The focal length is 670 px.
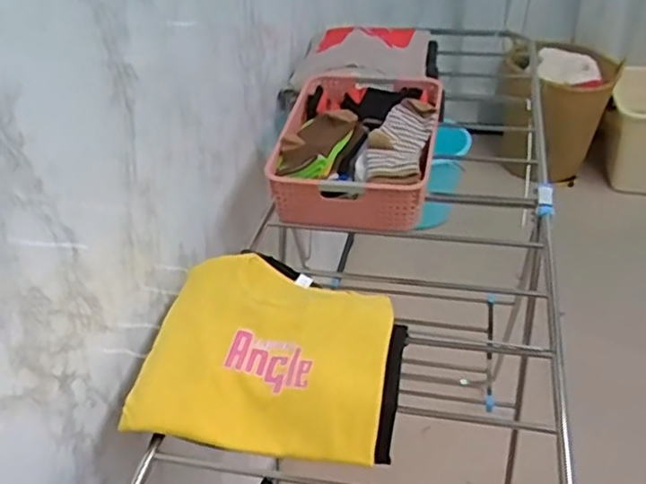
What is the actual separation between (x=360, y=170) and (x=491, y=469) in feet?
3.126

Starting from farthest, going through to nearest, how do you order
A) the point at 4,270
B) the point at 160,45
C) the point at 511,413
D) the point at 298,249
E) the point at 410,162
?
the point at 298,249 → the point at 511,413 → the point at 410,162 → the point at 160,45 → the point at 4,270

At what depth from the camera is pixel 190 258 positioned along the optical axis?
3.326 feet

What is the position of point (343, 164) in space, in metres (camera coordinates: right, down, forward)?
(0.034, -0.131, 1.135)

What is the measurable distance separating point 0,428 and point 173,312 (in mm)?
255

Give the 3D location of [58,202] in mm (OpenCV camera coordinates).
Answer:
(-271, -41, 690)

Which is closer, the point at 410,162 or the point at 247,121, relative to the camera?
the point at 410,162

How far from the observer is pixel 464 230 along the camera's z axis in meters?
1.192

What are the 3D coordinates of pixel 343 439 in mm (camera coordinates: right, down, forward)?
(23, 221, 752)

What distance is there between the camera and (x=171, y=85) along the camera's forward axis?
90.3cm

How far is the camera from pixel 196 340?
827mm

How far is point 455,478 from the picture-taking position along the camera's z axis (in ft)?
5.446

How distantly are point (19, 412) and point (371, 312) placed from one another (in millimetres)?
419

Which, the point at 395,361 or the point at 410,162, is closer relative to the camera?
the point at 395,361

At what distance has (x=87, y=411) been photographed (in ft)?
2.560

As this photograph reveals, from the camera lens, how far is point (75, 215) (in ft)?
2.353

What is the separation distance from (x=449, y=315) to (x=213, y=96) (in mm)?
723

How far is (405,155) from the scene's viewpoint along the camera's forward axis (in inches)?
42.31

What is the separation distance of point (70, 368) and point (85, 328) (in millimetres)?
48

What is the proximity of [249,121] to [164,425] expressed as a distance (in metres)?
0.674

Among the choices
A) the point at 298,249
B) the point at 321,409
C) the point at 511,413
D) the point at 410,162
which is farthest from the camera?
the point at 298,249

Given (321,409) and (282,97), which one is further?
(282,97)

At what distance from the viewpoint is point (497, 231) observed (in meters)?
1.179
